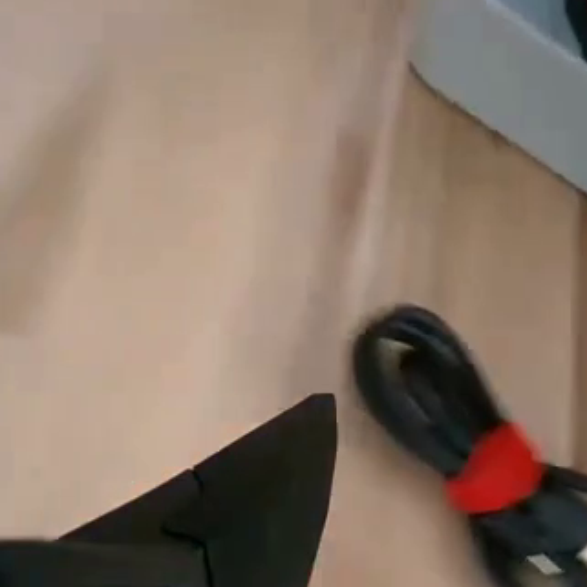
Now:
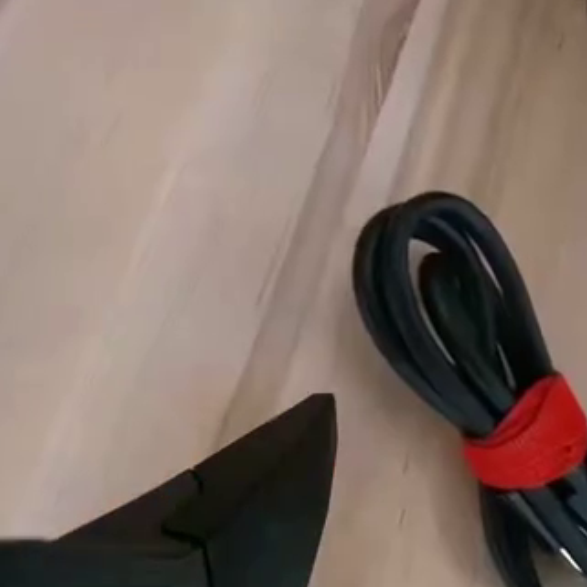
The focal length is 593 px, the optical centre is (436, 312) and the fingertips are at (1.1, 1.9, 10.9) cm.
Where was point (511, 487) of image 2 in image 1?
[483, 511]
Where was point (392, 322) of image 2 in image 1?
[384, 402]
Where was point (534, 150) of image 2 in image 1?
[474, 258]
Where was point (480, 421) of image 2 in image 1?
[455, 465]
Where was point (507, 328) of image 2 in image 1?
[468, 396]
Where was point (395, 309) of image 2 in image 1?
[385, 393]
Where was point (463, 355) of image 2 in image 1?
[438, 419]
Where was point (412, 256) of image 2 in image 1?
[393, 354]
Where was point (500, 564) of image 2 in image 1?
[491, 577]
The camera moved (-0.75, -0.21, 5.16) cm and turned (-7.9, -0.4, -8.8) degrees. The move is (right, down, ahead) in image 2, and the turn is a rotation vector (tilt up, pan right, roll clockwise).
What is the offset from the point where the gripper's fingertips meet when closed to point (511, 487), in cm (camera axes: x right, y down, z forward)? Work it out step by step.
In image 1: (483, 511)
Lens distortion: small
Corrected for the turn = (483, 511) rotated by (7.9, 0.4, 8.8) degrees = (462, 429)
Disparity in y = 429 - 487 = -58 px
Pixels from centre = 429 - 312 = 117 px
Depth = (focal length * move down - pixels from centre * move ahead) / disparity = (593 * (-0.21) - 117 * 5.16) / (-58) = (-124.53 - 603.72) / (-58) = -728.25 / (-58) = 12.6 cm
Right of the camera = (x - centre x) * depth / focal length = (511 - 436) * 12.6 / 593 = 1.6 cm
Down from the camera = (y - centre y) * depth / focal length = (487 - 312) * 12.6 / 593 = 3.7 cm
From the fingertips = (right, down, depth) - fingertips = (1.6, 3.7, 12.6) - (1.1, 1.9, 10.9) = (0.5, 1.8, 1.7) cm
Would the fingertips close on that exact spot? no
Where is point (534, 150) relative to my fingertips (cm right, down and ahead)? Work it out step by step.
In image 1: (474, 258)
Lens distortion: small
Corrected for the turn = (474, 258) rotated by (7.9, 0.4, 8.8) degrees = (493, 181)
Disparity in x = 493 - 534 = -41 px
Pixels from centre = 493 - 436 = 57 px
Depth = (focal length * move right - pixels from centre * move ahead) / disparity = (593 * (-0.75) - 57 * 5.16) / (-41) = (-444.75 - 294.12) / (-41) = -738.87 / (-41) = 18.0 cm
Right of the camera = (x - centre x) * depth / focal length = (534 - 436) * 18.0 / 593 = 3.0 cm
Down from the camera = (y - centre y) * depth / focal length = (150 - 312) * 18.0 / 593 = -4.9 cm
From the fingertips = (right, down, depth) - fingertips = (3.0, -4.9, 18.0) - (1.1, 1.9, 10.9) = (1.9, -6.8, 7.1) cm
Would the fingertips close on that exact spot? no
